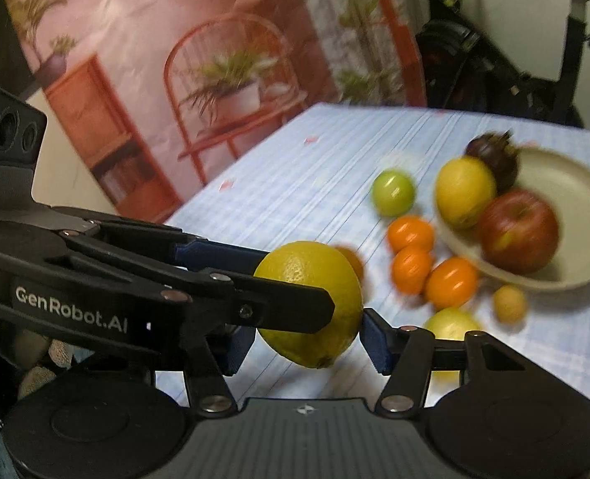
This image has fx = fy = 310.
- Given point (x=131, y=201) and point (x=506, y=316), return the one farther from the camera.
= point (x=131, y=201)
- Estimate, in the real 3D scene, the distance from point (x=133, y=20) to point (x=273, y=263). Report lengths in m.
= 0.920
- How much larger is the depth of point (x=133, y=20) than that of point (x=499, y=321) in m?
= 0.451
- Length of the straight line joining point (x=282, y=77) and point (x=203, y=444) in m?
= 1.017
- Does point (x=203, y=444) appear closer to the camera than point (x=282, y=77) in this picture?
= Yes
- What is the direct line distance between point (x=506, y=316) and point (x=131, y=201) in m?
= 1.002
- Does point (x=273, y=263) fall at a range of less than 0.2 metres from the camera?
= Yes
